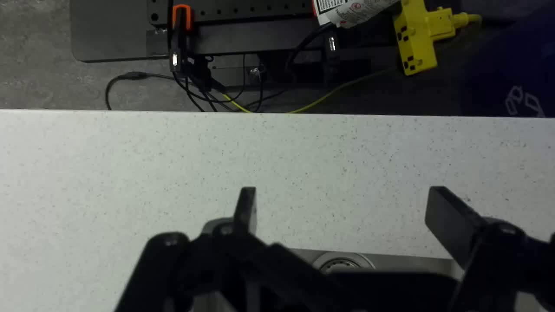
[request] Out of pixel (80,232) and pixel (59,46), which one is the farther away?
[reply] Pixel (59,46)
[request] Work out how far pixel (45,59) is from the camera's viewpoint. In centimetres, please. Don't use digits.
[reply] One hundred thirty-three centimetres
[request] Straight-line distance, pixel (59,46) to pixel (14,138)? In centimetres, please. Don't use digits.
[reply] One hundred eighteen centimetres
